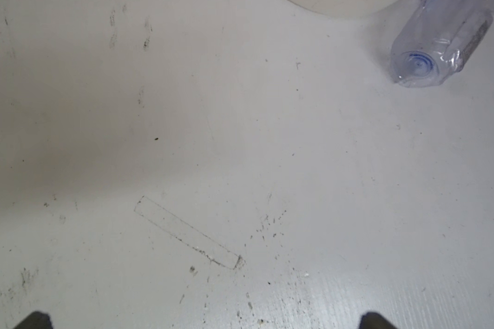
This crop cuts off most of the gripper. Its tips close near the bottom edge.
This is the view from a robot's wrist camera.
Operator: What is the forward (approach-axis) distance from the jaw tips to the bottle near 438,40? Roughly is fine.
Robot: 19 cm
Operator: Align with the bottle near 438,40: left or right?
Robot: Right
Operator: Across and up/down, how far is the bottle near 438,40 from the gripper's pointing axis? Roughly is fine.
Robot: Right: 18 cm / up: 5 cm
